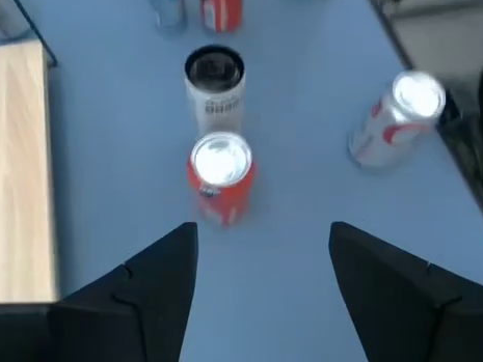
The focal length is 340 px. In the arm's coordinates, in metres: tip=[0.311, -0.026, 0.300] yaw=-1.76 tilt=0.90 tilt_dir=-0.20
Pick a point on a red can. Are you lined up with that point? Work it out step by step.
Red can: pixel (221, 175)
Where the gripper would land if lowered vertically: (241, 339)
Gap right in the picture ≈ -0.019 m
Gap up in the picture ≈ 0.116 m
Picture right, in the arm's axes = (cos(yaw), sin(yaw)) = (cos(-1.76), sin(-1.76)) = (-0.188, -0.982)
Picture up, in the arm's axes = (-sin(yaw), cos(yaw)) = (0.982, -0.188)
Move = gap right × picture right + gap up × picture up = -0.019 × (-0.188, -0.982) + 0.116 × (0.982, -0.188) = (0.117, -0.003) m
New position = tip + move = (0.311, -0.026) + (0.117, -0.003) = (0.428, -0.029) m
Distance to move = √(0.117² + (-0.003)²) = 0.117 m
Lined up (within 0.02 m)? 0.117 ≥ 0.02, so no
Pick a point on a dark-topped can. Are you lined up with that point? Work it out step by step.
Dark-topped can: pixel (213, 77)
Where the gripper would land if lowered vertically: (241, 339)
Gap right in the picture ≈ -0.027 m
Gap up in the picture ≈ 0.191 m
Picture right, in the arm's axes = (cos(yaw), sin(yaw)) = (cos(-1.76), sin(-1.76)) = (-0.188, -0.982)
Picture up, in the arm's axes = (-sin(yaw), cos(yaw)) = (0.982, -0.188)
Move = gap right × picture right + gap up × picture up = -0.027 × (-0.188, -0.982) + 0.191 × (0.982, -0.188) = (0.193, -0.009) m
New position = tip + move = (0.311, -0.026) + (0.193, -0.009) = (0.504, -0.035) m
Distance to move = √(0.193² + (-0.009)²) = 0.193 m
Lined up (within 0.02 m)? 0.193 ≥ 0.02, so no
